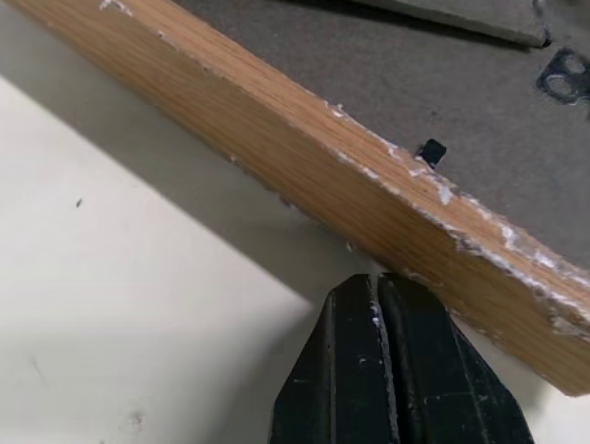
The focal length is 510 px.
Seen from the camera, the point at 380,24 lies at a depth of 11.5 centimetres.
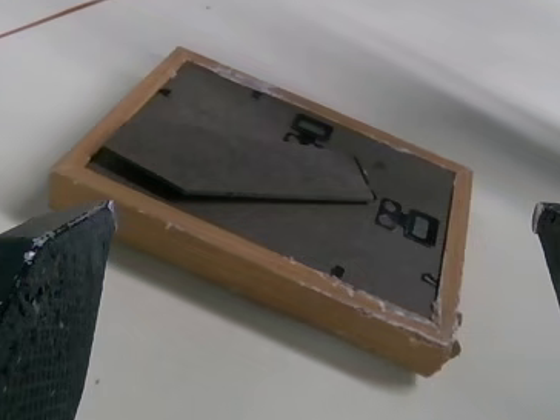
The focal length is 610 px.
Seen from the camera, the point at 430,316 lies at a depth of 22.4 centimetres.
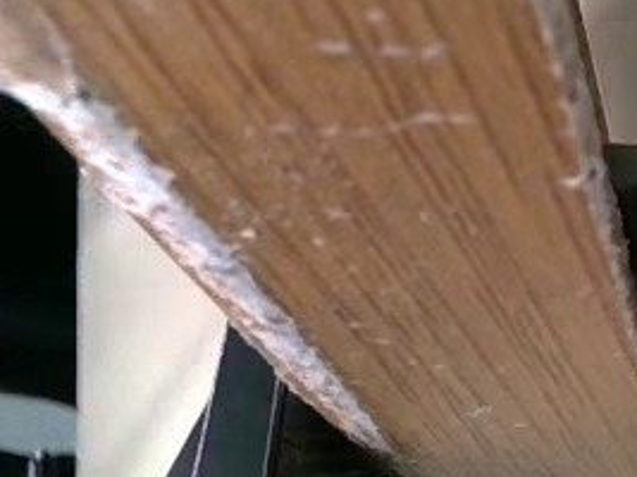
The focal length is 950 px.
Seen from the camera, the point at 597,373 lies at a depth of 6.2 centimetres.
